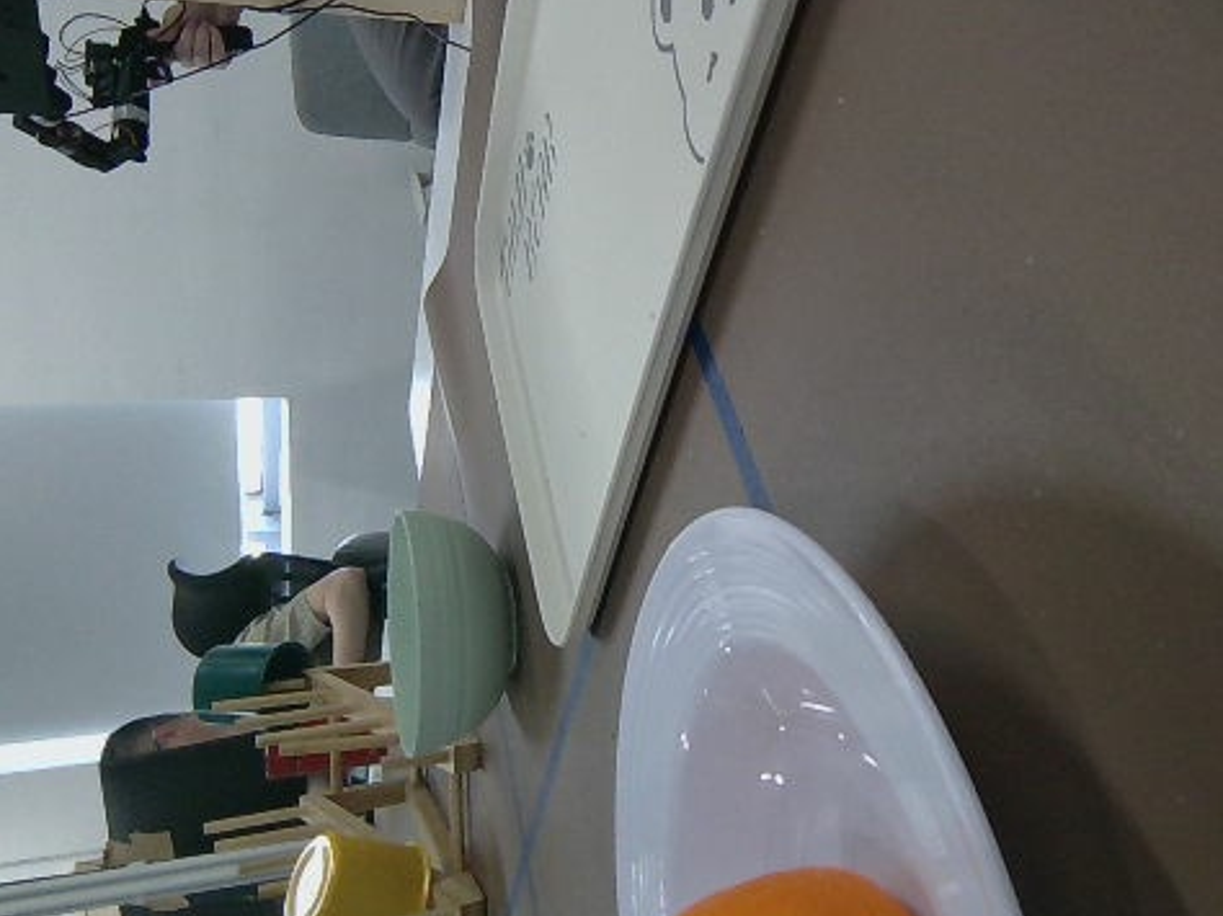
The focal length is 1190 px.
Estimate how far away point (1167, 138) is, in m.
0.184
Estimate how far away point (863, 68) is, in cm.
27.4
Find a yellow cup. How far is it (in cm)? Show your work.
Location: (354, 883)
Edges: (292, 878), (423, 908)
Apparent span = √((423 - 292)² + (908 - 878)²) = 134 px
True span ≈ 8.8 cm
Depth = focal length · true span / apparent span = 1190 · 8.8 / 134 = 78.1 cm
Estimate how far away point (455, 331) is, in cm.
78.0
